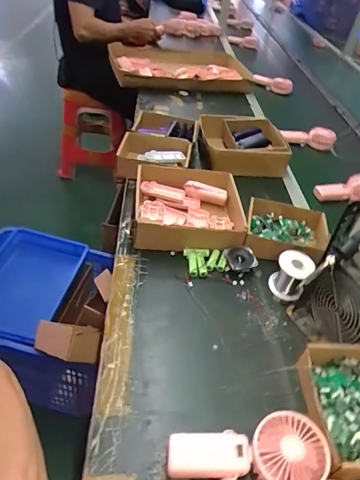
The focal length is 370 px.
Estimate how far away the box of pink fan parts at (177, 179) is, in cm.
77.3
